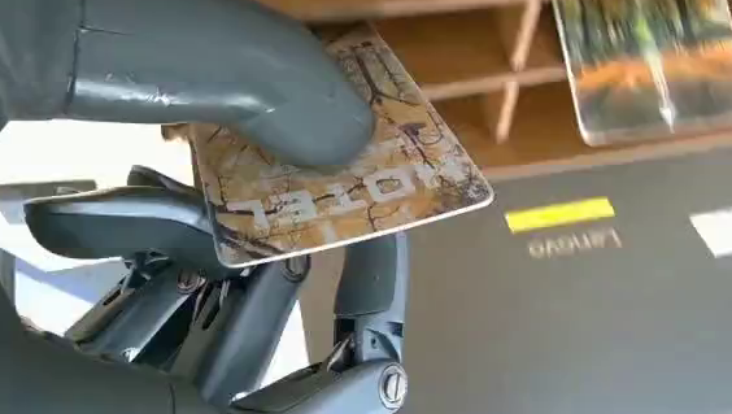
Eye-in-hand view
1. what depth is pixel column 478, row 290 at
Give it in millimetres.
351
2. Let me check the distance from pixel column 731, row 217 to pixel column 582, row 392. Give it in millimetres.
173
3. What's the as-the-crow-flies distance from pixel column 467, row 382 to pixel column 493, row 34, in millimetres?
209
